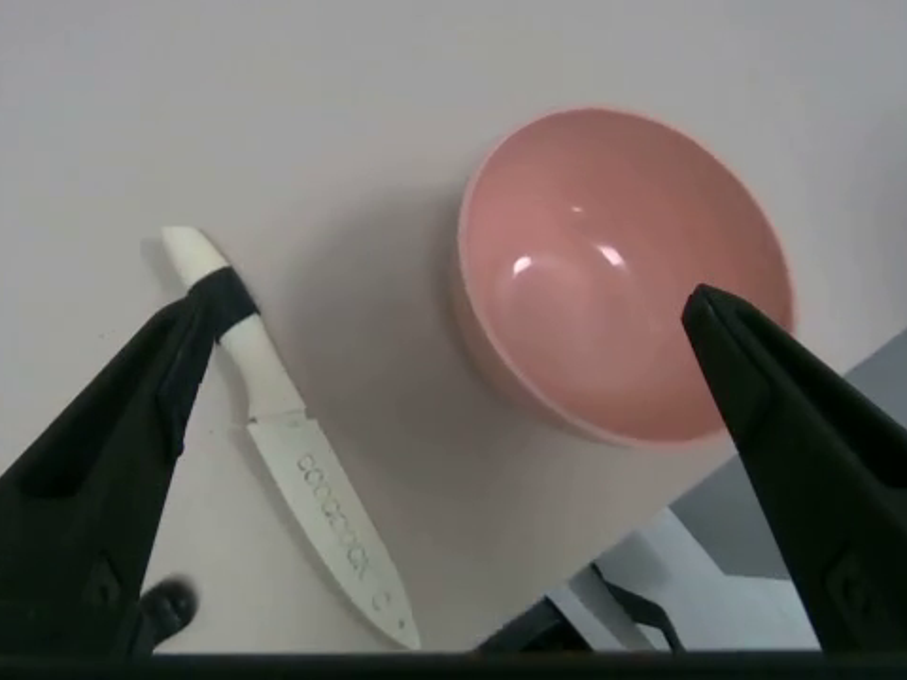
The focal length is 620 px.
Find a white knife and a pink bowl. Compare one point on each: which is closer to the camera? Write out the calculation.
White knife: pixel (288, 435), depth ≈ 26.8 cm
Pink bowl: pixel (611, 218), depth ≈ 31.3 cm
Compare the depths: 26.8 < 31.3
Answer: white knife
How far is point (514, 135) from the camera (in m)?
0.271
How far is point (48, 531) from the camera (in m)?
0.073
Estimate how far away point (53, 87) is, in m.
0.305
